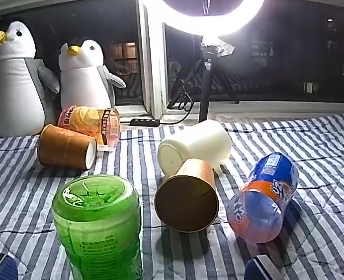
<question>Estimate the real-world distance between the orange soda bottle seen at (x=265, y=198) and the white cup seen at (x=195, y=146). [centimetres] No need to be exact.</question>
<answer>about 15 cm</answer>
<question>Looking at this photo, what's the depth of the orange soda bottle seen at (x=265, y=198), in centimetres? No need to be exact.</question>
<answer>about 30 cm</answer>
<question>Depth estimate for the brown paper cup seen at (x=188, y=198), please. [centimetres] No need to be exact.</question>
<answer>about 34 cm</answer>
